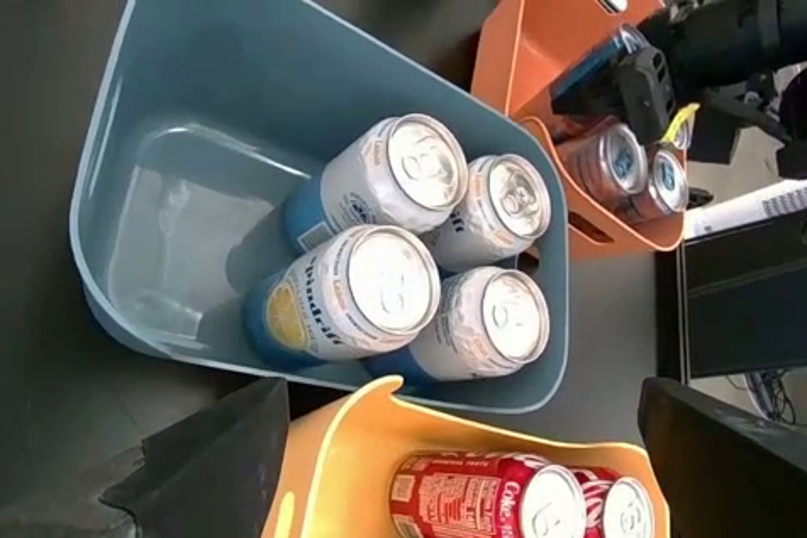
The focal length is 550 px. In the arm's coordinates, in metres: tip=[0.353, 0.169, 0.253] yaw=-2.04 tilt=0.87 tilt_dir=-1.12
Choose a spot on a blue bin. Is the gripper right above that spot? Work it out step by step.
Blue bin: pixel (141, 153)
Going straight down, the gripper lands at: (169, 448)
Error right in the image ≈ -0.039 m
Error up in the image ≈ 0.166 m
Image right, in the arm's axes = (cos(yaw), sin(yaw)) = (cos(-2.04), sin(-2.04)) = (-0.452, -0.892)
Image up, in the arm's axes = (-sin(yaw), cos(yaw)) = (0.892, -0.452)
Move = error right · image right + error up · image up = -0.039 · (-0.452, -0.892) + 0.166 · (0.892, -0.452) = (0.166, -0.040) m
Target = tip + move = (0.353, 0.169) + (0.166, -0.040) = (0.519, 0.129) m
Distance to move = √(0.166² + (-0.040)²) = 0.171 m
Lined up (within 0.02 m)? 0.171 ≥ 0.02, so no
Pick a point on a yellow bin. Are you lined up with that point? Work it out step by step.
Yellow bin: pixel (306, 508)
Going straight down, the gripper lands at: (169, 448)
Error right in the image ≈ 0.031 m
Error up in the image ≈ -0.027 m
Image right, in the arm's axes = (cos(yaw), sin(yaw)) = (cos(-2.04), sin(-2.04)) = (-0.452, -0.892)
Image up, in the arm's axes = (-sin(yaw), cos(yaw)) = (0.892, -0.452)
Move = error right · image right + error up · image up = 0.031 · (-0.452, -0.892) + (-0.027) · (0.892, -0.452) = (-0.038, -0.015) m
Target = tip + move = (0.353, 0.169) + (-0.038, -0.015) = (0.315, 0.154) m
Distance to move = √((-0.038)² + (-0.015)²) = 0.041 m
Lined up (within 0.02 m)? 0.041 ≥ 0.02, so no
